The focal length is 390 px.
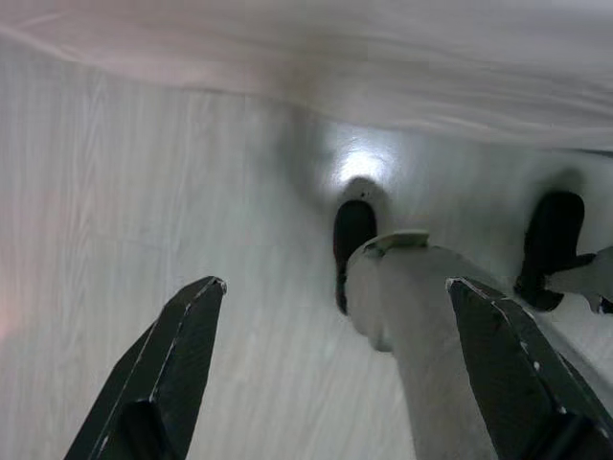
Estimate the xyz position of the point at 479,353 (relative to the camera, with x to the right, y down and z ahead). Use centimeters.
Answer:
(4.2, 3.1, 9.6)

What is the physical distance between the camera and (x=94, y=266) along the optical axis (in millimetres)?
628

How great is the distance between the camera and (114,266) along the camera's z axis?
2.058 ft

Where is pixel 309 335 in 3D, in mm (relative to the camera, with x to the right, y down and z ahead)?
(0, 182, 659)

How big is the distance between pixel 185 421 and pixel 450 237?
0.596 meters

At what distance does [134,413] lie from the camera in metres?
0.066

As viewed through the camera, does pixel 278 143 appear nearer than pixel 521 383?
No

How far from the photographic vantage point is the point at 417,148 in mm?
603

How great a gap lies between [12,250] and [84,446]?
714 millimetres

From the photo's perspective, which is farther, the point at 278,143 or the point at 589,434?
the point at 278,143

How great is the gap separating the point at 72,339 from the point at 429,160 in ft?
2.170

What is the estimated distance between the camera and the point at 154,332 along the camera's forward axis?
3.12 inches

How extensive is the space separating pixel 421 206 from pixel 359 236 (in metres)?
0.117

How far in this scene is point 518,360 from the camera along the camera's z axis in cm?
7.9

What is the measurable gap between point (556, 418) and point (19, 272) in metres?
0.766

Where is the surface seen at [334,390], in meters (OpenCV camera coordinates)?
(0.044, 0.286, 0.684)

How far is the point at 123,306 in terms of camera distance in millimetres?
642

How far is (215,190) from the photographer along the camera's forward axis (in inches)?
23.69

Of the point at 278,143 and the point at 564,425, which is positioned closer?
the point at 564,425

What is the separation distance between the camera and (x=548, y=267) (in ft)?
1.907

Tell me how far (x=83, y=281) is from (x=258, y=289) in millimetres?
285
